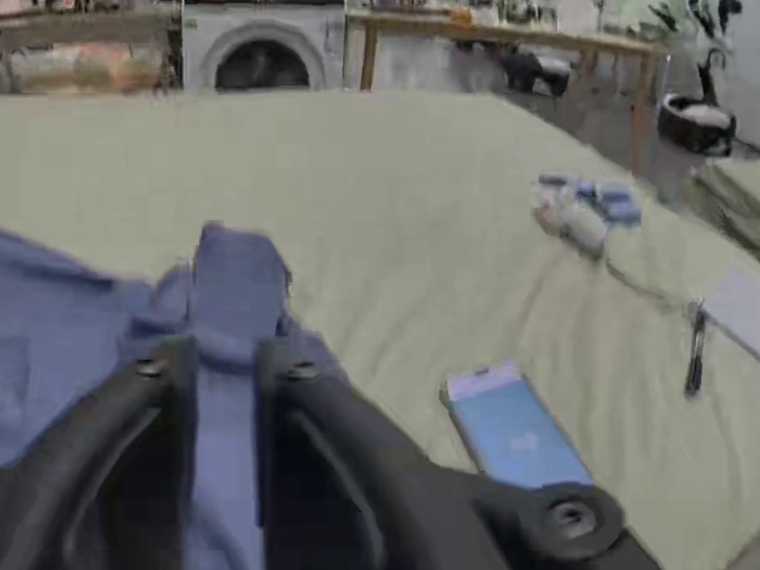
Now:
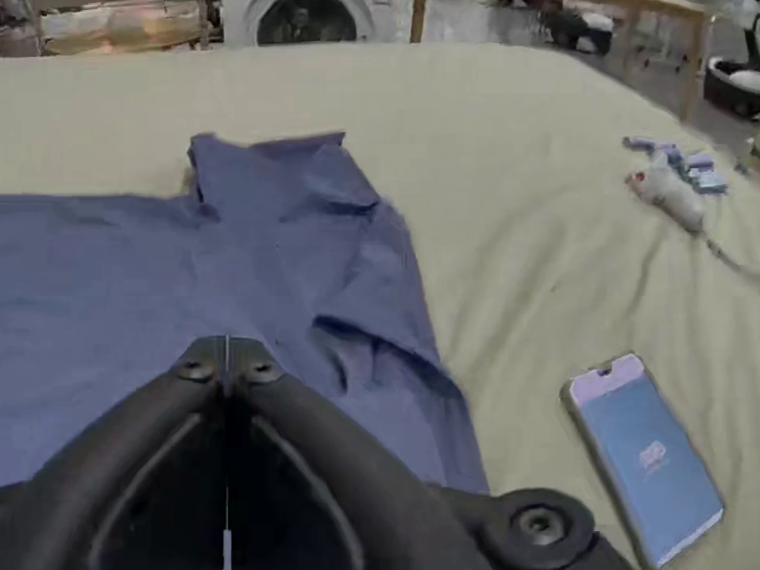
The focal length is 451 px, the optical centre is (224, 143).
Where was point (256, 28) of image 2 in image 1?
[214, 74]
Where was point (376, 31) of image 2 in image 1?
[326, 79]
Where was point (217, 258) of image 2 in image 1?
[157, 276]
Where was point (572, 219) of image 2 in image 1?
[473, 248]
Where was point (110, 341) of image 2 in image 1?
[68, 338]
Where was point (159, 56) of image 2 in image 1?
[122, 99]
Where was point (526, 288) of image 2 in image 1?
[419, 304]
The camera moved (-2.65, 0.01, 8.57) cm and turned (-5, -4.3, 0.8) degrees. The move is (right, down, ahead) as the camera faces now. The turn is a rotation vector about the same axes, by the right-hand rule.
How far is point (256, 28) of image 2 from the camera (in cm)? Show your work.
In image 1: (214, 74)
Lens distortion: small
Corrected for the turn = (214, 74) rotated by (5, 4.3, -0.8) degrees = (247, 33)
Shift in x = 247 - 256 = -9 px, too small to triangulate
Depth: about 154.0 cm
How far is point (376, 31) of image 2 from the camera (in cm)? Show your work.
In image 1: (326, 79)
Lens distortion: too large to triangulate
Depth: about 148.9 cm
